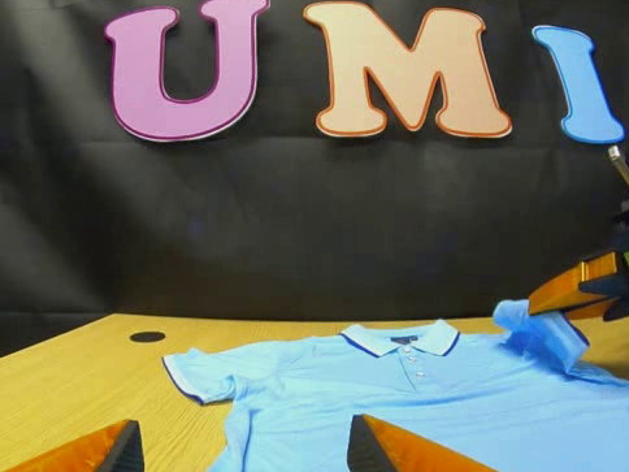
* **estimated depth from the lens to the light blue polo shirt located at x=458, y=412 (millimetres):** 300
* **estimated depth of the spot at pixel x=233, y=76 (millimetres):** 642
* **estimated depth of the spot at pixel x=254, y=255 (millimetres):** 672
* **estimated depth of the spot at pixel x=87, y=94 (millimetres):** 625
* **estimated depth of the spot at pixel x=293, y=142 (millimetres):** 656
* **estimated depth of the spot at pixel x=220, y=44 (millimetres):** 640
